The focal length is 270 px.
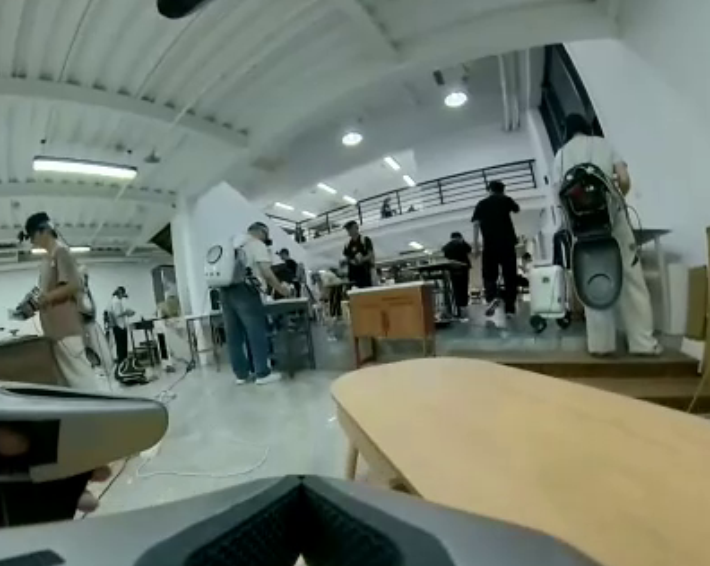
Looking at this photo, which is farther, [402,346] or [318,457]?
[402,346]

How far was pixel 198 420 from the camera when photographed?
4.902 feet

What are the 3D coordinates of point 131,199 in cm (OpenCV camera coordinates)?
(-321.6, -142.0, 322.8)

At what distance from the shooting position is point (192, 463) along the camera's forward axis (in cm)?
96.5

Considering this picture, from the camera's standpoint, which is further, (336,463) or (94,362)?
(94,362)

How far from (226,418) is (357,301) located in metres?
1.30

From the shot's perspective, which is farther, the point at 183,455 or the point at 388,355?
the point at 388,355

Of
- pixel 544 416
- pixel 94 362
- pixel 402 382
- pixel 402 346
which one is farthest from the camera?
pixel 402 346

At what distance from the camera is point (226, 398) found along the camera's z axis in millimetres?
1934

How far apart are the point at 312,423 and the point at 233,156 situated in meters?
3.23

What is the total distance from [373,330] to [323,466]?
1.19 meters

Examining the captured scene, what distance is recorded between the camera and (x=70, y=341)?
1.18 meters

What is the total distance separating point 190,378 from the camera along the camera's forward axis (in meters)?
2.67

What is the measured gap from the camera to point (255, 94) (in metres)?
2.46

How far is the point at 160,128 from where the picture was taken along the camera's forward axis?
7.887 feet

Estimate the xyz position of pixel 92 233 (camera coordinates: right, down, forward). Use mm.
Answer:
(-4825, -1211, 3734)

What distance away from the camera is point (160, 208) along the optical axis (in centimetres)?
396.4

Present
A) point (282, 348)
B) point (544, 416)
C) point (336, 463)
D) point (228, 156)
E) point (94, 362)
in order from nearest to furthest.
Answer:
point (544, 416), point (336, 463), point (94, 362), point (282, 348), point (228, 156)

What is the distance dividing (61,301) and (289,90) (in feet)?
9.10

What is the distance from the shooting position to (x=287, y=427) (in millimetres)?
1391

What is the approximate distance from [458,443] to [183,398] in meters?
2.46

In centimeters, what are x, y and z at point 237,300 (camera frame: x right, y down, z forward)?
(-106.0, 13.1, 231.1)

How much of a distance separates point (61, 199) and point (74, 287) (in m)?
3.16
